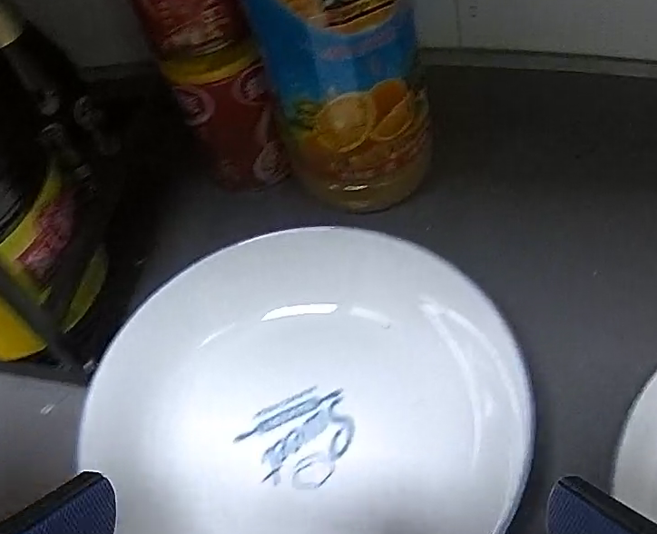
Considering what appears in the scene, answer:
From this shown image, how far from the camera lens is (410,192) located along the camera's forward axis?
382 mm

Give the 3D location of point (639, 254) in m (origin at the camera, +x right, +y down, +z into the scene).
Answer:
(0.167, -0.009, 0.335)

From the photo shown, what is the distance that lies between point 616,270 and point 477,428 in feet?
0.411

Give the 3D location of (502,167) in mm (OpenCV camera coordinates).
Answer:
(103, -60, 387)

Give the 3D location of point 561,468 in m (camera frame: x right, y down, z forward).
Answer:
(0.105, 0.089, 0.279)

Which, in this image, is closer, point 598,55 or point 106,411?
point 106,411

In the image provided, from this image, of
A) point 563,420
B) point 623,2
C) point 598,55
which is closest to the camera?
point 563,420

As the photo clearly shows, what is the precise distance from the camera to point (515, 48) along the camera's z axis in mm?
372

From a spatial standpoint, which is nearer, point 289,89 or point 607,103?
point 289,89

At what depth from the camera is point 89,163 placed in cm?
35.9

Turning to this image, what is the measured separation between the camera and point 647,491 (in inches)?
9.83

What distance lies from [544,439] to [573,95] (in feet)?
0.665

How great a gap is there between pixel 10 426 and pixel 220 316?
0.474 ft

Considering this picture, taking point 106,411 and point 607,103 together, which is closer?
point 106,411

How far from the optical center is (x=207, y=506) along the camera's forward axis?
0.296 meters

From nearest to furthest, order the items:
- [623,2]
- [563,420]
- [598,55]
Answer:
[563,420], [623,2], [598,55]

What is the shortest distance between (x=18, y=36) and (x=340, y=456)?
272mm

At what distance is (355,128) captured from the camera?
326 mm

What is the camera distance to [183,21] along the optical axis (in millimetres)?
321

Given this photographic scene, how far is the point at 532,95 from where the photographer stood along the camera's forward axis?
1.245 ft

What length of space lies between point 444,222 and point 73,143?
213 mm

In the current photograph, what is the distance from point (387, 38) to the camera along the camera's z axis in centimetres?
29.3

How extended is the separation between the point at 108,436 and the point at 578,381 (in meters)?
0.225
